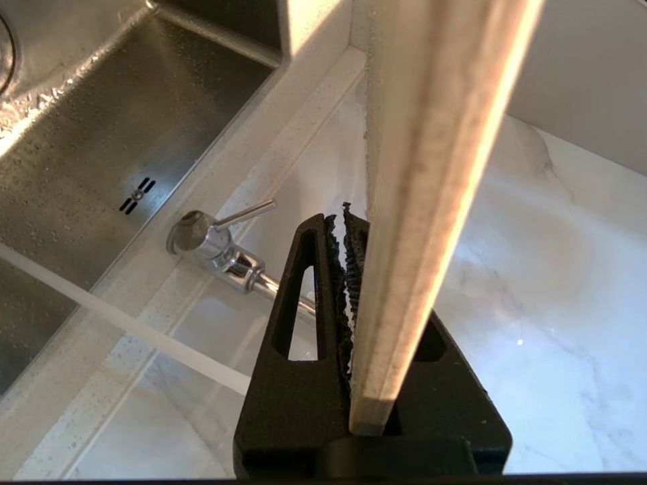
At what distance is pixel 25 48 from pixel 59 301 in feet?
0.94

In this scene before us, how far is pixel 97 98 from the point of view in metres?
0.54

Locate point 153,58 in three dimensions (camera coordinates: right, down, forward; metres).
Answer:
(-0.226, -0.246, 0.569)

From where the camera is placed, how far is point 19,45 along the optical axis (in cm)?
46.5

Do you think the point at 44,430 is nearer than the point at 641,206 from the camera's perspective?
Yes

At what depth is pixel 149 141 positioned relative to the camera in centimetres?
52.9

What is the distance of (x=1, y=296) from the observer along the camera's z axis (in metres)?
0.44

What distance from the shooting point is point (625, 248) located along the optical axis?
631mm

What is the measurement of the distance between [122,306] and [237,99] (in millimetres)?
297

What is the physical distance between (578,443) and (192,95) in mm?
634

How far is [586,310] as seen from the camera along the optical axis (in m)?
0.59

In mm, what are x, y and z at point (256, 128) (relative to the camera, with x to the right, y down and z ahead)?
(-91, -155, 588)

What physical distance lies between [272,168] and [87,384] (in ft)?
1.23

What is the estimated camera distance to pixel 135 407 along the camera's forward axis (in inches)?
20.12

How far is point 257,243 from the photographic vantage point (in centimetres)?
60.6

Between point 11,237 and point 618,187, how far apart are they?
817 mm

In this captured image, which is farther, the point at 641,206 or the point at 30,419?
the point at 641,206

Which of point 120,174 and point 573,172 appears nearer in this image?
point 120,174

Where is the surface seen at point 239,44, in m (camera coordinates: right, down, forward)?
(-0.115, -0.270, 0.589)

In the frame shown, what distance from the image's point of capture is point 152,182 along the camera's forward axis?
0.51 metres

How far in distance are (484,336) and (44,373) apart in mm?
522
